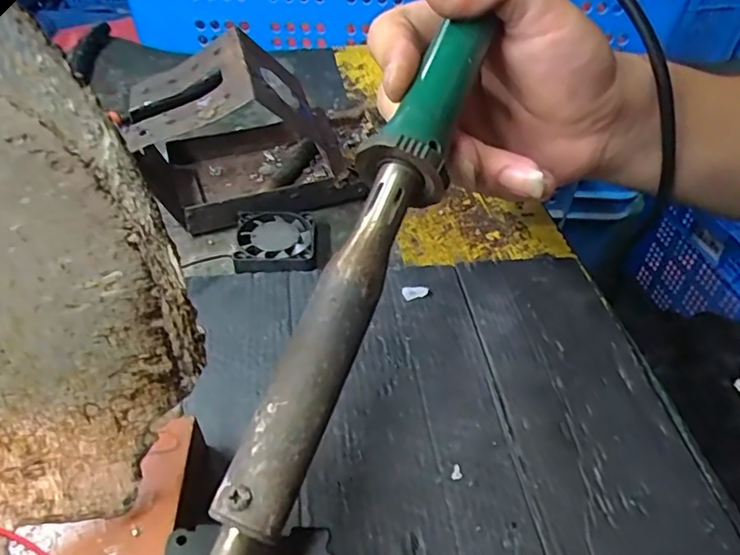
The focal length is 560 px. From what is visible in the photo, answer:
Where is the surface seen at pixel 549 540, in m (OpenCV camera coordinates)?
(0.061, 0.090, 0.192)

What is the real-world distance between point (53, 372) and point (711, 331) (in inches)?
16.50

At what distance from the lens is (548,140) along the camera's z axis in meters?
0.25

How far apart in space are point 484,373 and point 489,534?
2.61 inches

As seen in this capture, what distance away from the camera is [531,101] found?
0.799ft

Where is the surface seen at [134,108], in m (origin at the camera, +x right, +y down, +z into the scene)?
(-0.122, -0.088, 0.292)

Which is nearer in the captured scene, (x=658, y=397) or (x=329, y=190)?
(x=658, y=397)

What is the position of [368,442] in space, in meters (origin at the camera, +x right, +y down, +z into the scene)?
(0.000, 0.063, 0.217)

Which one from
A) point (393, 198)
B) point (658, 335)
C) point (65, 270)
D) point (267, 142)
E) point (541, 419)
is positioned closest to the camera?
point (65, 270)

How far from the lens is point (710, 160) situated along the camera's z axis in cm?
28.5

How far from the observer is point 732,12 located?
6.614 feet

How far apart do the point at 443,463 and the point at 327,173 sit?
0.20 metres

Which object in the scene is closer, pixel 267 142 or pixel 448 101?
pixel 448 101

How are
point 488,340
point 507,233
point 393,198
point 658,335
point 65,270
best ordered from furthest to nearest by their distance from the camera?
point 658,335 → point 507,233 → point 488,340 → point 393,198 → point 65,270

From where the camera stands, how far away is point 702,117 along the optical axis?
11.10 inches

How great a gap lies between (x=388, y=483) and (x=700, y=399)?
0.25 meters

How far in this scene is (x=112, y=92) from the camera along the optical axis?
16.19 inches

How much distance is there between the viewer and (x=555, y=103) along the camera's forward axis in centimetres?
23.8

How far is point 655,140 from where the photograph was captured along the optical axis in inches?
10.60

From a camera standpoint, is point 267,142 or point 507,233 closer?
point 507,233

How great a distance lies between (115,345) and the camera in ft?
0.53

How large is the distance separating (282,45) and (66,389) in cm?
49.7

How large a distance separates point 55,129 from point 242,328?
156mm
